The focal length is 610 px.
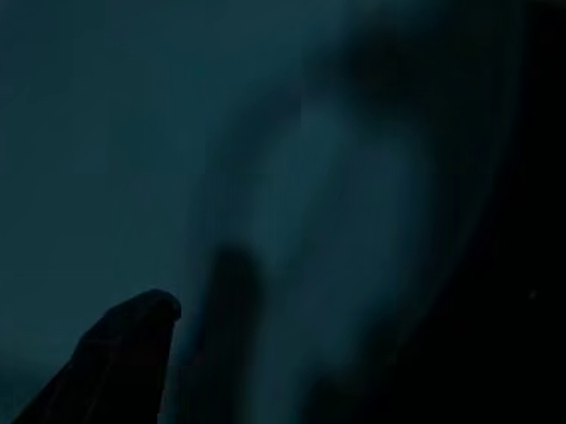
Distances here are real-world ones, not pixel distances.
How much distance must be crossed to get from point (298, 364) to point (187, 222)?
0.178 ft

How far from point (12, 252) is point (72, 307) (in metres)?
0.03

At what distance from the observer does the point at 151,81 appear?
0.562 ft

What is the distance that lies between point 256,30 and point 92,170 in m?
0.06

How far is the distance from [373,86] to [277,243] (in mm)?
42

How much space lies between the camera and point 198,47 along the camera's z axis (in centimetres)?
16.7

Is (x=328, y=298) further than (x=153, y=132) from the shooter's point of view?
No

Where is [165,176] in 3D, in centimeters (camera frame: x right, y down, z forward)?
(-3.0, -0.9, 15.9)

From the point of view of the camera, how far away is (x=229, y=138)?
150 millimetres

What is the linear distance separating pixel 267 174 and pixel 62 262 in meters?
0.07

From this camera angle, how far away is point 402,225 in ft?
0.40

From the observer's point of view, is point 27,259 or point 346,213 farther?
point 27,259

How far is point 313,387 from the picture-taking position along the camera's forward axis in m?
0.11

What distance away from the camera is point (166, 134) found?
0.539 ft

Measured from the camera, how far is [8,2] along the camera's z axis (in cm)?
20.7

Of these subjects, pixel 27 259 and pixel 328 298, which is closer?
pixel 328 298

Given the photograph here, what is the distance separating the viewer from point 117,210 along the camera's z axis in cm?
16.2

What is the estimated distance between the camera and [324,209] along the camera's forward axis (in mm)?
122

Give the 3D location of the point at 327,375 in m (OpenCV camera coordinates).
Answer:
(0.008, 0.029, 0.108)

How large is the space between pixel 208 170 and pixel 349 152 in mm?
39

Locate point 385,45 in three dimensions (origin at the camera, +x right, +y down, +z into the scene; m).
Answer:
(0.023, -0.037, 0.137)
